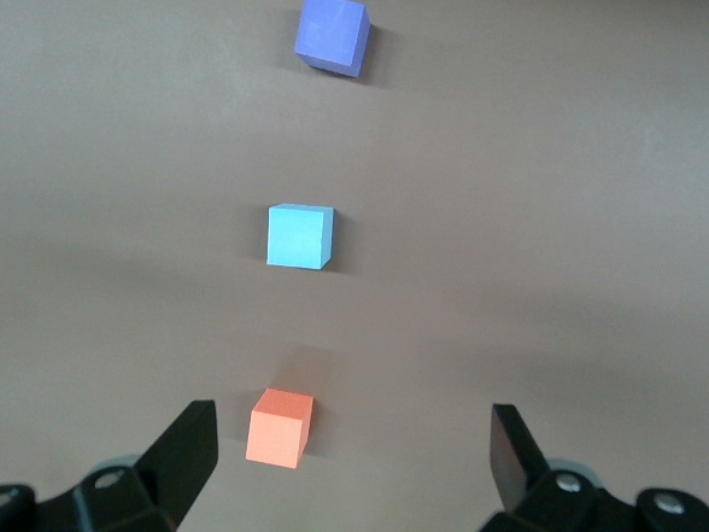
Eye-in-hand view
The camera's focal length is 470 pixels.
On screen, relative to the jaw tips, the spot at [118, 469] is lower.
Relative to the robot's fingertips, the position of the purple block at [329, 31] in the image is higher.
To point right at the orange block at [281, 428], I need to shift 109 mm left and 194 mm down.
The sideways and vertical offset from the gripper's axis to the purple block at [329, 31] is 44 mm left and 232 mm up.
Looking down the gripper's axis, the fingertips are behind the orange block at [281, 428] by 351 mm.
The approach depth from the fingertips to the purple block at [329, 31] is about 321 mm.
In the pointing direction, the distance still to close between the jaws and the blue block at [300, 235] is 330 mm.
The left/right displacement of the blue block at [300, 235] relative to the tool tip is 78 mm left.
